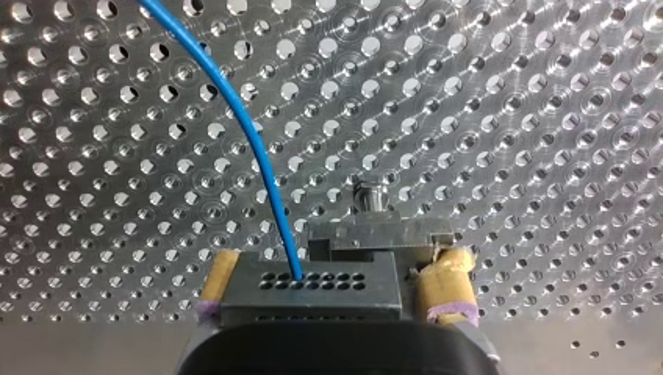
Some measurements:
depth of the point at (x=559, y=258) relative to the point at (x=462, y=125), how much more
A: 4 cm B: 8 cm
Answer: A
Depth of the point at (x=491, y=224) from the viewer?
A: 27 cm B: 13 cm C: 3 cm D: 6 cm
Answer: A
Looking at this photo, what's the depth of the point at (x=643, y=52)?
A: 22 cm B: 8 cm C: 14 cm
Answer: A
